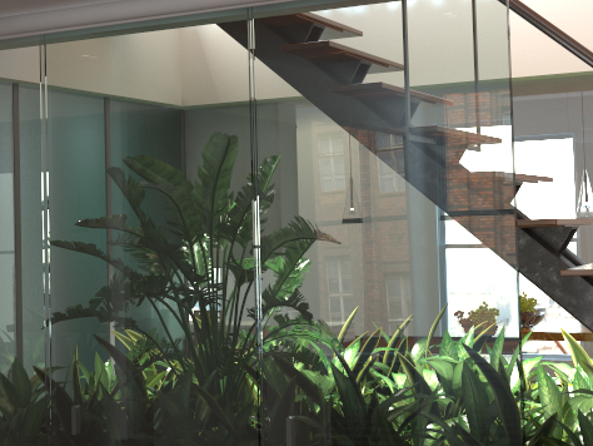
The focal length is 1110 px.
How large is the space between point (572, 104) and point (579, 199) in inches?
19.7

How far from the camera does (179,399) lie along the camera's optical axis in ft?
13.0

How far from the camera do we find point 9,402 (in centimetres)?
436

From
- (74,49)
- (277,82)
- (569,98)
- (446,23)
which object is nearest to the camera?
(446,23)

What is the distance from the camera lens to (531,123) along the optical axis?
588 cm

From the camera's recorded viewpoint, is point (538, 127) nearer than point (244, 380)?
No

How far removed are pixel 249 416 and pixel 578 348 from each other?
7.15ft

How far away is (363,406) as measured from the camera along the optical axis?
11.9 feet

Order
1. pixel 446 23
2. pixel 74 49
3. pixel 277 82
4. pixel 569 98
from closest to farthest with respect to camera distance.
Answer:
pixel 446 23
pixel 277 82
pixel 74 49
pixel 569 98

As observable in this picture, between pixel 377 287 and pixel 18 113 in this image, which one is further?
pixel 18 113

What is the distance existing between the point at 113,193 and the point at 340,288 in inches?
38.4

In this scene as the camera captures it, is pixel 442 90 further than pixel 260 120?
No

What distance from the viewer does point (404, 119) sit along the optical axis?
3.57 m

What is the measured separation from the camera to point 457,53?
3.48 m

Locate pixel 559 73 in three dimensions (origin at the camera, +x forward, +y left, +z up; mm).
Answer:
(5656, -1357, 770)

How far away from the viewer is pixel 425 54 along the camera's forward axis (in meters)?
3.53

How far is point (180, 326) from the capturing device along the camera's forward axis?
156 inches

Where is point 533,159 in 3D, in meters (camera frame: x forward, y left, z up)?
(5.88, -1.26, 0.34)

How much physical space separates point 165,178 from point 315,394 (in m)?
0.94

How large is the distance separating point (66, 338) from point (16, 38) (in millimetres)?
1186

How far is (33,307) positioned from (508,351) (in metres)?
1.89

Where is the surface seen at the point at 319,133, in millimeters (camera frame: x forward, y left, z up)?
(3704, -78, 300)

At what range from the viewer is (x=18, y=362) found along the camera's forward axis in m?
4.34
